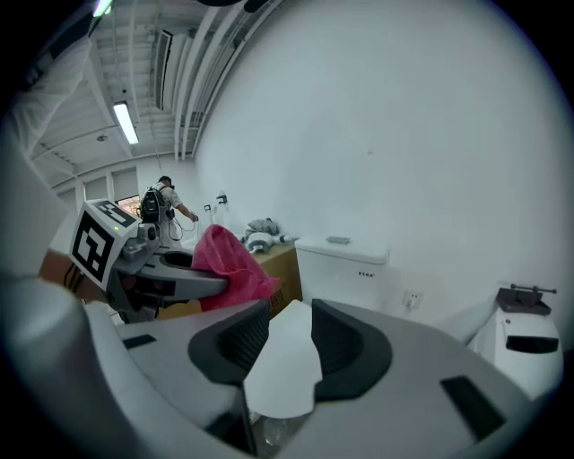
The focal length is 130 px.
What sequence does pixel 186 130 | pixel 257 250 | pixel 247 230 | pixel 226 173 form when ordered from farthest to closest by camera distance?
1. pixel 186 130
2. pixel 226 173
3. pixel 247 230
4. pixel 257 250

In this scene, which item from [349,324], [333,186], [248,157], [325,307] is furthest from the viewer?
[248,157]

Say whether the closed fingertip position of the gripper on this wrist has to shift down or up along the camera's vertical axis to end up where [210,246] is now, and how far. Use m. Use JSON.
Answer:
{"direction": "up", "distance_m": 0.035}

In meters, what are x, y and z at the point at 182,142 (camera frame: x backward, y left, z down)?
(-2.242, 2.357, -1.977)

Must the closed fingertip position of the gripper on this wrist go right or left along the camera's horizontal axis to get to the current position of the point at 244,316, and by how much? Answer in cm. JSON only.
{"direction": "left", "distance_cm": 2.1}

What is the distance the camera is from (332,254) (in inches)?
18.47

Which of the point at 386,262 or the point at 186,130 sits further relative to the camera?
the point at 186,130

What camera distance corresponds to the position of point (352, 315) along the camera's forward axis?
7.2 centimetres

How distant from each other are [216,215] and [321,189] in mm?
1270

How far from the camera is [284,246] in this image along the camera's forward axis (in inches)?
32.03

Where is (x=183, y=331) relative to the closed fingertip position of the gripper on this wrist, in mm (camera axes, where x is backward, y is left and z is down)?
(58, 46, -3)

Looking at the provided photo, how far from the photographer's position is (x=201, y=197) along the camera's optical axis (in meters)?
3.16

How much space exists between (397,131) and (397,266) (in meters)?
0.55

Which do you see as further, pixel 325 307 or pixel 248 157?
pixel 248 157

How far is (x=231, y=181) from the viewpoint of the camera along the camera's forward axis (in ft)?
4.90

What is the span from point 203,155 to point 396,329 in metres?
3.33

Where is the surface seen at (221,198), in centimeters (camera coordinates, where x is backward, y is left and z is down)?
(-181.2, 96.9, -47.5)

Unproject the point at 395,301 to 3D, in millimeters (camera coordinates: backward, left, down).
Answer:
(-511, -519, 342)

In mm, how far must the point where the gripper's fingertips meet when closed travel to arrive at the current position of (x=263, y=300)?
14

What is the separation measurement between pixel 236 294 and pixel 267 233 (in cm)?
81.6

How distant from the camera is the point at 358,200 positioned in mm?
557

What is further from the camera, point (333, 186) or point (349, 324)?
point (333, 186)

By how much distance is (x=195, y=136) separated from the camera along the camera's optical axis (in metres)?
2.39

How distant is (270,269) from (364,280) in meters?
0.43

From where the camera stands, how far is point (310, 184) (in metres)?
0.72

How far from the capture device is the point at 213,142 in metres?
1.72

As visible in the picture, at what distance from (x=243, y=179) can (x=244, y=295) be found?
1328 millimetres
